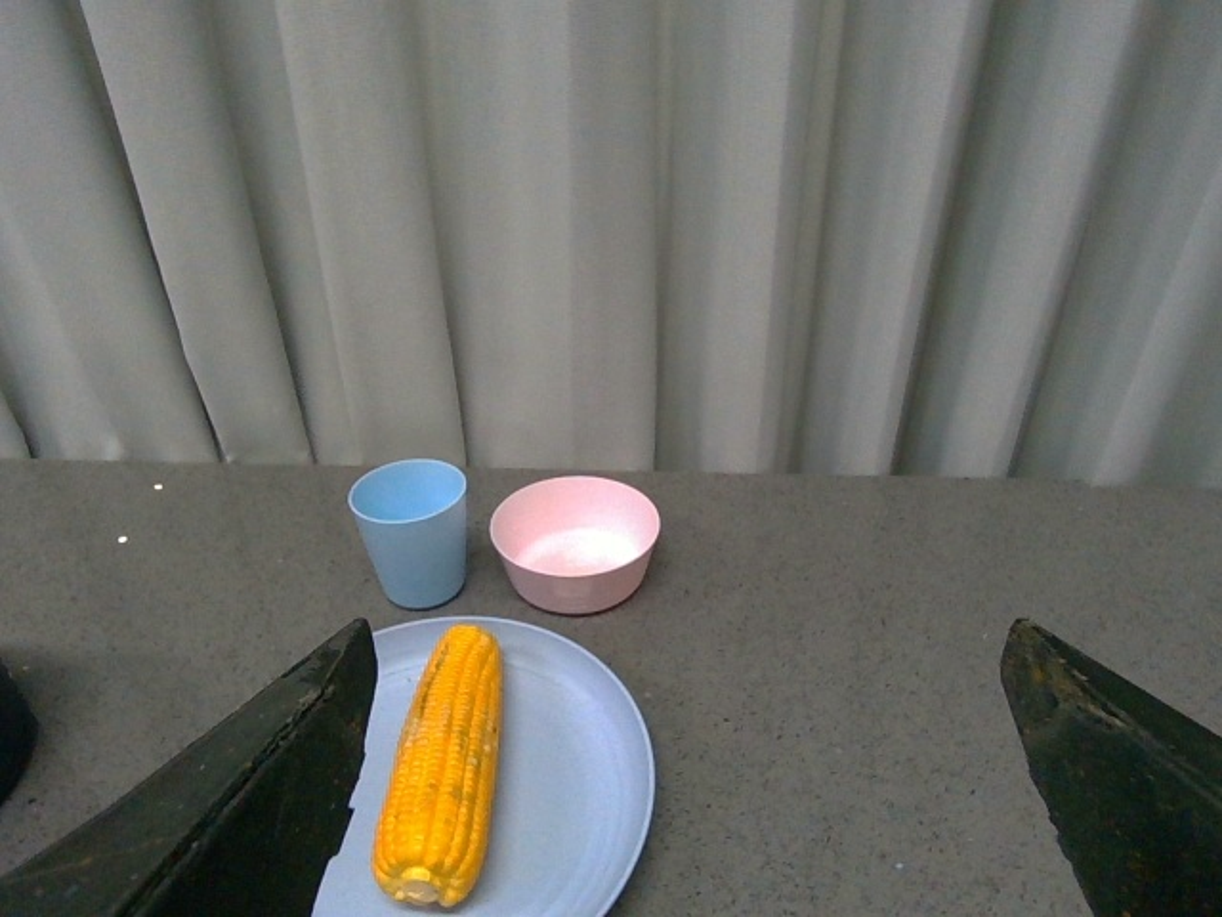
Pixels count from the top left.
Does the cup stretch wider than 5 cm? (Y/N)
Y.
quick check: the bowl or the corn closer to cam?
The corn.
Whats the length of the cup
10.3 cm.
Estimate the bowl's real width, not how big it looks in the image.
11.2 cm.
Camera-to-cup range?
48.3 cm.
